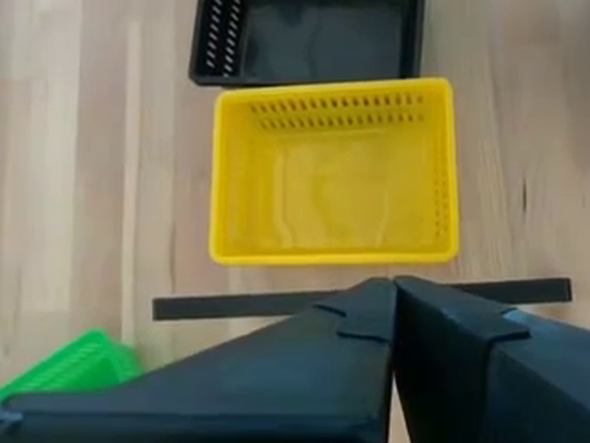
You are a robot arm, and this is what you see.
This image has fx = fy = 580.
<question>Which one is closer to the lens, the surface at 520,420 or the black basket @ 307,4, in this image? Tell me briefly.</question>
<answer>Should be the surface at 520,420.</answer>
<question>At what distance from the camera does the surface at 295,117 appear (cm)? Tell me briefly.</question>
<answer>Estimated at 39.9 centimetres.</answer>
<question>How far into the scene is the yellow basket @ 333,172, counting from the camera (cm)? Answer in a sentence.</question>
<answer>The depth is 42.5 centimetres.</answer>
